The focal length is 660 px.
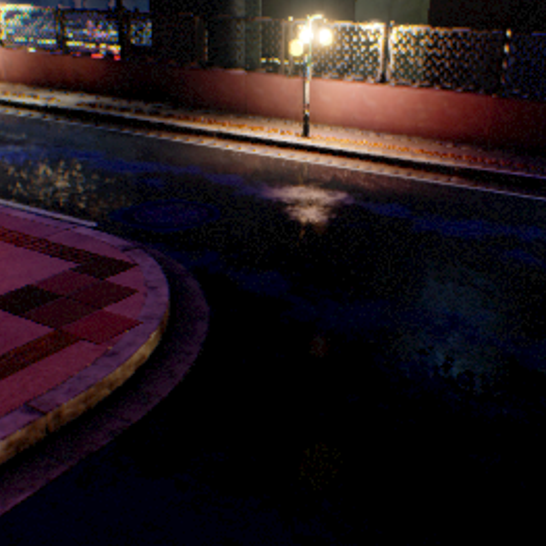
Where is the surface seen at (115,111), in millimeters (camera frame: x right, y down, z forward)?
(-3862, -4038, 16942)

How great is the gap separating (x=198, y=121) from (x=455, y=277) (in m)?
9.69

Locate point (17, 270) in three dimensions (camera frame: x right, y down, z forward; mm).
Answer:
(-2634, -20, 7156)

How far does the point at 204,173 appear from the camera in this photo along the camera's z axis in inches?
474

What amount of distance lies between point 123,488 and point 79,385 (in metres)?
1.05

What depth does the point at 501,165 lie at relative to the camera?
12077 mm

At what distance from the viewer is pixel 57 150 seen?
1359 centimetres

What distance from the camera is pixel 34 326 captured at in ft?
19.6

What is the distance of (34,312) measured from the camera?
622 cm

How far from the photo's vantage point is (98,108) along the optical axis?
17197 mm

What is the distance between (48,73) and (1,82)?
2268 millimetres

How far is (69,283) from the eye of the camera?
22.4 feet

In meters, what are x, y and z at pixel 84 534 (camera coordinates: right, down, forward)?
(-1.09, 1.53, 3.96)

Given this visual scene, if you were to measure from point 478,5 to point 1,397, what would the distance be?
2287cm

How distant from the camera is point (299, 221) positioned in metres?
9.52

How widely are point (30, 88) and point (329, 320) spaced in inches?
667

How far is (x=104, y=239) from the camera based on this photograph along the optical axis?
8077 millimetres
